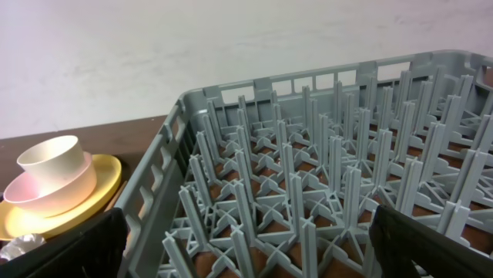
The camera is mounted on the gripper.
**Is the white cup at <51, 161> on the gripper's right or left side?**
left

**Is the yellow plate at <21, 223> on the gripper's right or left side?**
left

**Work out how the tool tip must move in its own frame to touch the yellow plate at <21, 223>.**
left 32.7 cm, down 19.3 cm, forward 20.3 cm

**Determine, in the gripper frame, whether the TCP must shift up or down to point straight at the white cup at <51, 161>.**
down

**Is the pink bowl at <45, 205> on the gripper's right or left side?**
left

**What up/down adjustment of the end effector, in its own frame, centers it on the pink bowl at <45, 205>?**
down 15.6 cm

